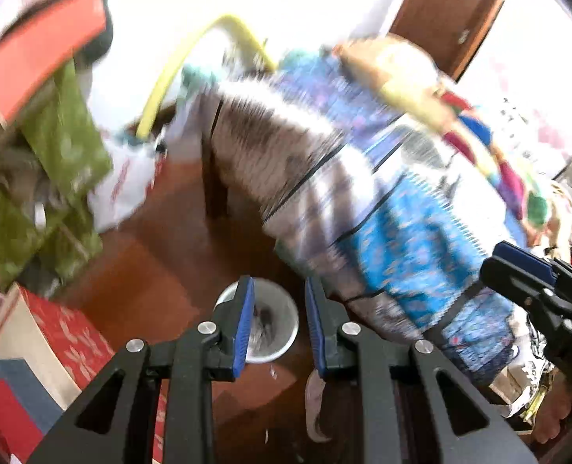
Operator: Say the depth of the spot at pixel (223, 68). Answer in m.
Robot: 0.999m
Operator: Say the depth of the spot at pixel (469, 137). Answer in m.
Robot: 0.536m
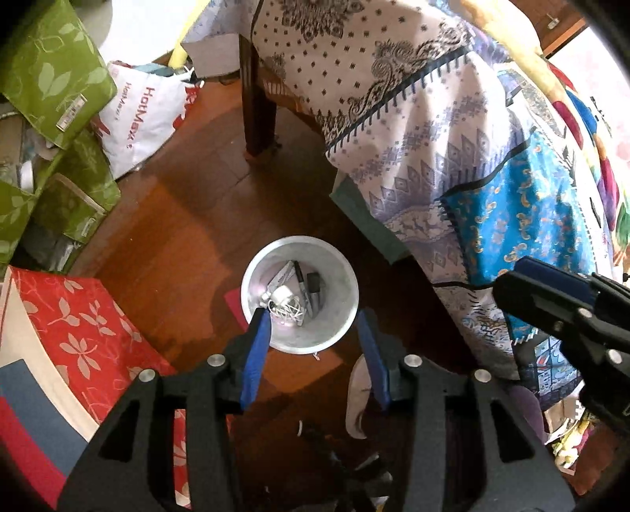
Operator: Say the depth of the spot at pixel (500, 288). Answer in m.
Robot: 0.086m
Operator: Say the depth of the spot at pixel (360, 273). Answer in m.
Robot: 0.598m
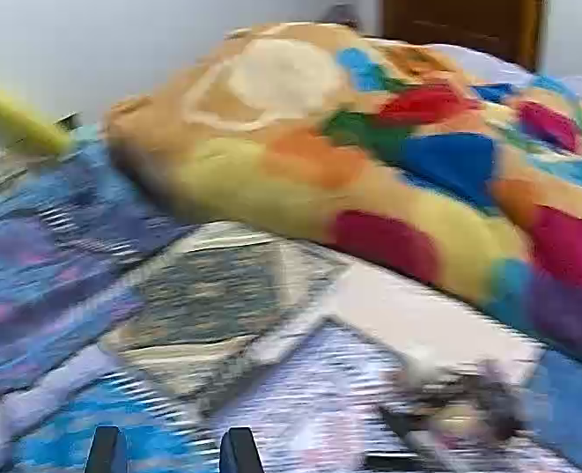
Operator: Say the depth of the spot at pixel (565, 320). Answer in m.
Robot: 0.519m
Operator: Say the depth of the spot at pixel (187, 173). Answer in m.
Robot: 0.745m
